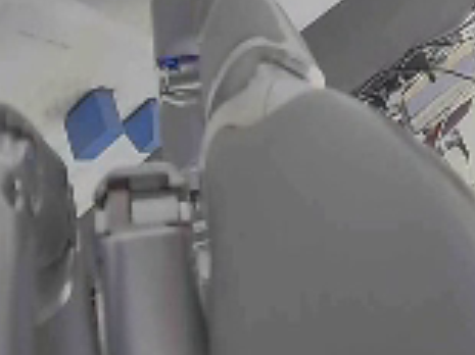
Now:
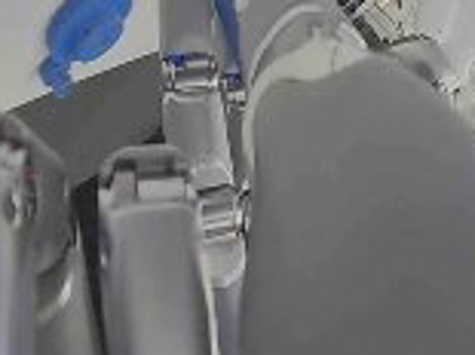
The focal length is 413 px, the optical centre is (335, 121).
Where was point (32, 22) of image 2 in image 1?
out of view
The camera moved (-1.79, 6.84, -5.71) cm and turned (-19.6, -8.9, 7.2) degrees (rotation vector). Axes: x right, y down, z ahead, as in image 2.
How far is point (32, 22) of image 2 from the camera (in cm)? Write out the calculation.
Match in image 1: out of view, so can't triangulate
Depth by eye ~ 19.8 cm
